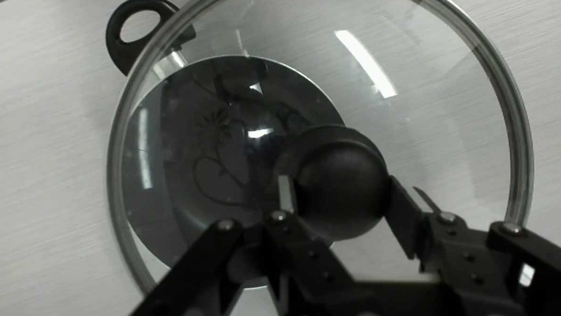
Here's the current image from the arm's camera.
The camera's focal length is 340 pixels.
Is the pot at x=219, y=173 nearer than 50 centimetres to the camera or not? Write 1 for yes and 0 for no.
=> 1
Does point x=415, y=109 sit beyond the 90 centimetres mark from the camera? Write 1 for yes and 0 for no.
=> 0
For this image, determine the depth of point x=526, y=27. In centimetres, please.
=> 43.0 centimetres.
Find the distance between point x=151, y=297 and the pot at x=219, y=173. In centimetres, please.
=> 12.4 centimetres.
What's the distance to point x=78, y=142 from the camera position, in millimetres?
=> 442 millimetres.
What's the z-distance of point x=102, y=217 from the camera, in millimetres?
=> 464 millimetres.
